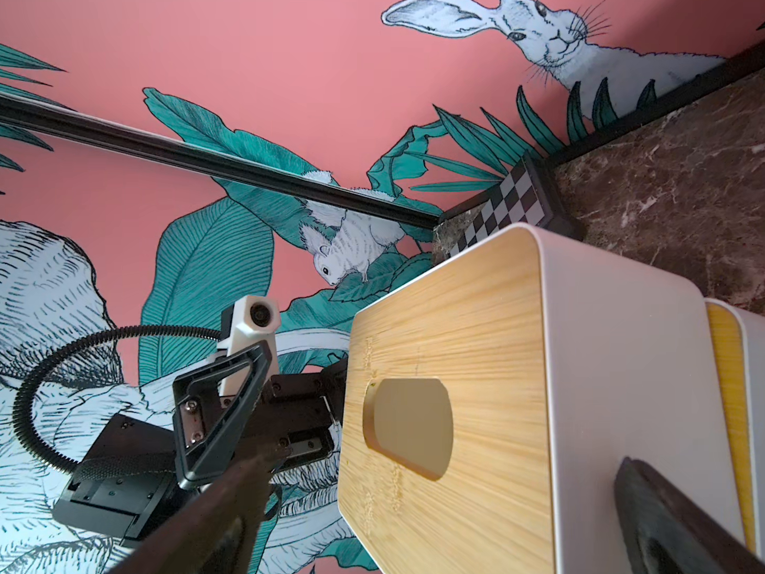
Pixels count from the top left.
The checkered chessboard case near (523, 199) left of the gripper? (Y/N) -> N
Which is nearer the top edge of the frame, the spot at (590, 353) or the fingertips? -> the spot at (590, 353)
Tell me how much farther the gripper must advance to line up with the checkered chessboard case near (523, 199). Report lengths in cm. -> 42.8 cm
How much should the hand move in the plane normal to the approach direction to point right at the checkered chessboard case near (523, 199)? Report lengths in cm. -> 11.9 cm right, 4.5 cm down
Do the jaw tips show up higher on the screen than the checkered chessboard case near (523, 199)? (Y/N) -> N
